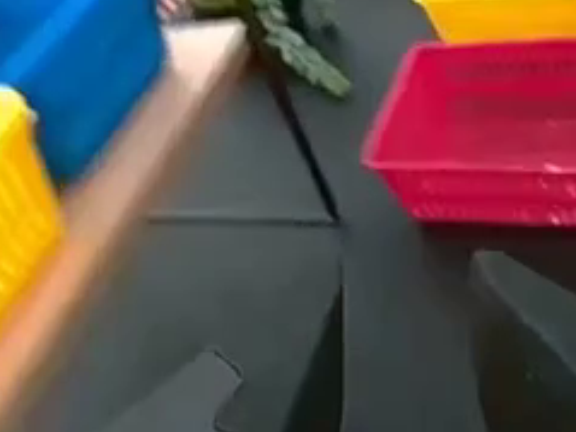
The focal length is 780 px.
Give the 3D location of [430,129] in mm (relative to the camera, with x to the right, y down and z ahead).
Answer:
(91, -55, 491)

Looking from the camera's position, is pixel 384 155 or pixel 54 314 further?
pixel 384 155

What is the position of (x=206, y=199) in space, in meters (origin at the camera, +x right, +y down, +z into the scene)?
(-0.056, -0.012, 0.549)

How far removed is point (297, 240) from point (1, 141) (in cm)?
25.0

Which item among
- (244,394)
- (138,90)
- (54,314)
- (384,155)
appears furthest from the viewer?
(384,155)

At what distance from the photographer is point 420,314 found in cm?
42.2

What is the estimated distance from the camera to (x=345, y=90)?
0.58 metres

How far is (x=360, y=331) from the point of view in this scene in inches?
16.85

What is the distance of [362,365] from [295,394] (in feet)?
1.16

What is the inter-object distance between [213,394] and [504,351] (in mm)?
38

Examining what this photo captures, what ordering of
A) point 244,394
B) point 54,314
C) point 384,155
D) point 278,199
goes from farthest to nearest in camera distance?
point 278,199 → point 384,155 → point 54,314 → point 244,394

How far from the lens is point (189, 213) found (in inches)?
21.45

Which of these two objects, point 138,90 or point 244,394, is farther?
point 138,90

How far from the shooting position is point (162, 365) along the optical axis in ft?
1.51

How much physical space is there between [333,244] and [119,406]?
0.15 meters

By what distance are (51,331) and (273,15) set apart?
1.261ft

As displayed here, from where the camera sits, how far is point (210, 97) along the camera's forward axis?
0.38 meters

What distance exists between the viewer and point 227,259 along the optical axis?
19.75 inches

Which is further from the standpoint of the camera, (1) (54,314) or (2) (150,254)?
(2) (150,254)

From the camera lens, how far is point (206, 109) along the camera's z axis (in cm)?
37.5

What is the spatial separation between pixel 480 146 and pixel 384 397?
177 mm

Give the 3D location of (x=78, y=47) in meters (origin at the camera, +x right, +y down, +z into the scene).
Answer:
(-0.086, -0.070, 0.324)

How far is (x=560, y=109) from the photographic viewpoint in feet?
1.55
